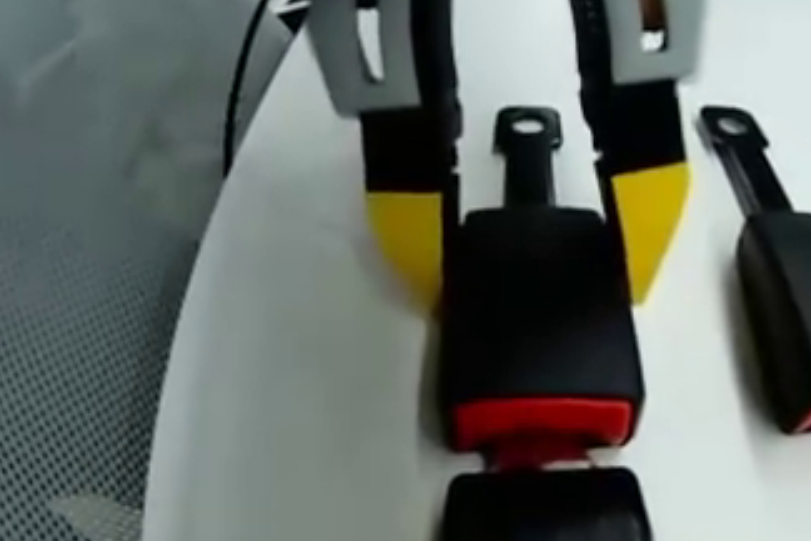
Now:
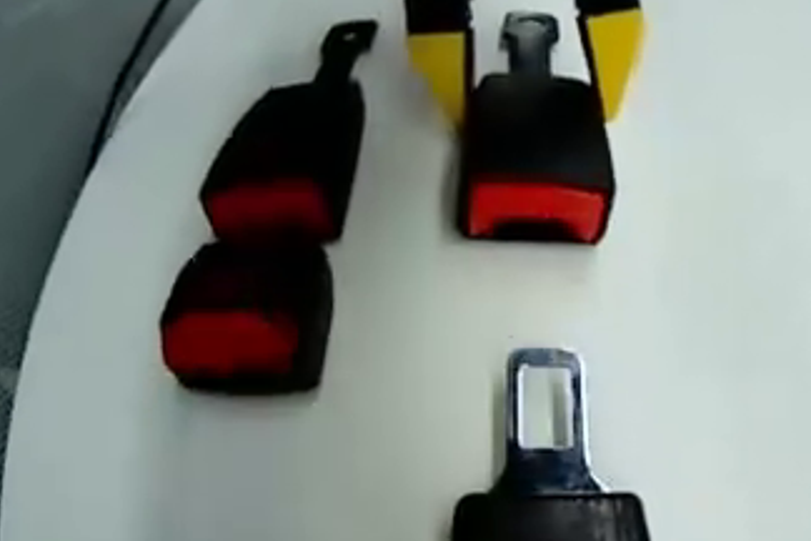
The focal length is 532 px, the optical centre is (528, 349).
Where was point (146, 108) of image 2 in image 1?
[243, 202]
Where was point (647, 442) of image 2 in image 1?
out of view
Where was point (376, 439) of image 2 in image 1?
out of view
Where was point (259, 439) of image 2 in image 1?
out of view
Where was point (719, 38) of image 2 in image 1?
out of view
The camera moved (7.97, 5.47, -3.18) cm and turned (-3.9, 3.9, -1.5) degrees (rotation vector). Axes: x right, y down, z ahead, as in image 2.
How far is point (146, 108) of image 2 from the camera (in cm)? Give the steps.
Same point in image 1: (243, 202)
Lens distortion: too large to triangulate
Depth ≈ 21.8 cm
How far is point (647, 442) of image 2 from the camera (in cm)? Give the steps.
Same point in image 1: out of view, so can't triangulate
Depth ≈ 15.8 cm
